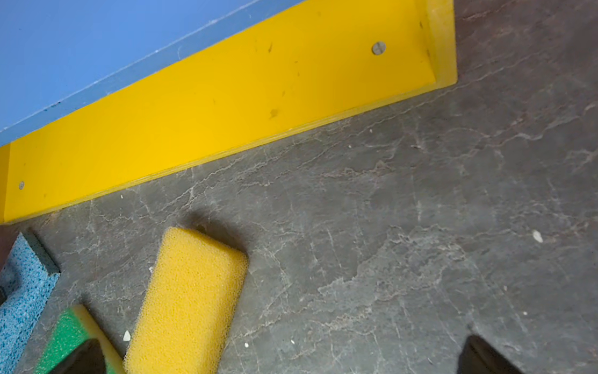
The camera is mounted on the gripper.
**Question:** Depth to the point at x=214, y=320, please.
[1] 48 cm
[2] 85 cm
[3] 27 cm
**Answer:** 3

**Question:** Report the depth value at the point at x=147, y=32.
[1] 30 cm
[2] 55 cm
[3] 16 cm
[4] 9 cm
**Answer:** 3

**Question:** distance camera the point at x=475, y=172
[1] 12 cm
[2] 23 cm
**Answer:** 2

**Question:** Tell me the distance from the viewpoint to the point at x=107, y=234.
[1] 8 cm
[2] 76 cm
[3] 36 cm
[4] 17 cm
**Answer:** 3

